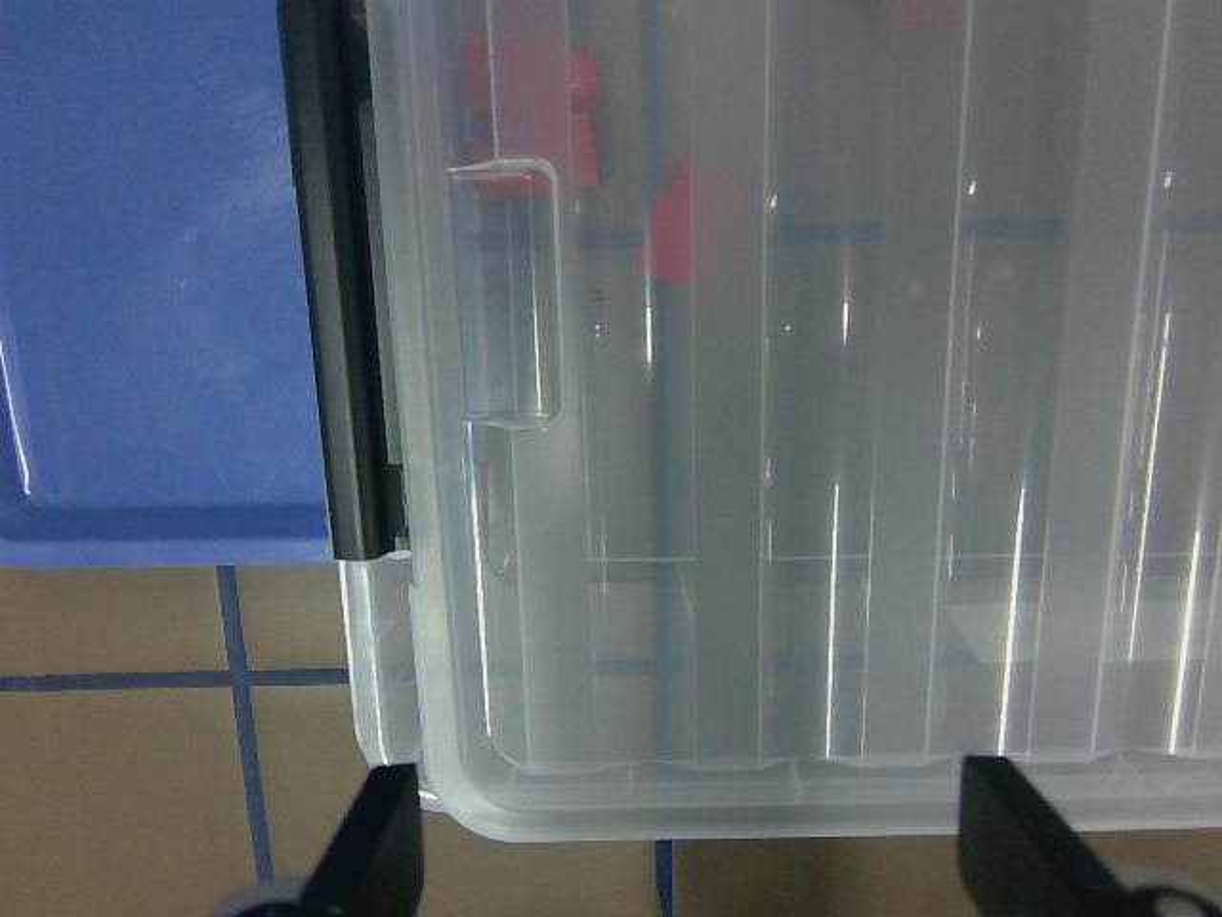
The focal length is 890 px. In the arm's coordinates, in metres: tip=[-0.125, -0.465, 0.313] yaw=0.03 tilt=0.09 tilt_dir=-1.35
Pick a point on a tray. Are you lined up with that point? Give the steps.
Tray: at (151, 287)
Where the gripper would land: (633, 455)
Offset right in the picture ~ -0.240 m
Offset up in the picture ~ 0.091 m
Picture right, in the arm's axes = (cos(yaw), sin(yaw)) = (cos(0.03), sin(0.03)) = (1.000, 0.030)
Picture up, in the arm's axes = (-sin(yaw), cos(yaw)) = (-0.030, 1.000)
Move = offset right * picture right + offset up * picture up = -0.240 * (1.000, 0.030) + 0.091 * (-0.030, 1.000) = (-0.243, 0.084) m
New position = tip + move = (-0.125, -0.465) + (-0.243, 0.084) = (-0.368, -0.381) m
Length of the move = sqrt((-0.243)**2 + 0.084**2) = 0.257 m
Lined up (within 0.02 m)? 0.257 >= 0.02, so no
